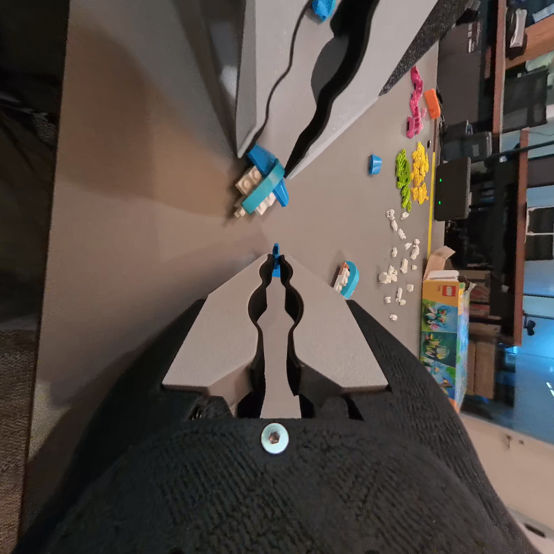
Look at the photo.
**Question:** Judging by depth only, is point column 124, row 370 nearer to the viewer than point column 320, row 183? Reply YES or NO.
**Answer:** YES

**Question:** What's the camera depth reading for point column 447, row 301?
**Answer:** 44.2 centimetres

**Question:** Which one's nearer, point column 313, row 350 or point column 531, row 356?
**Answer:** Point column 313, row 350

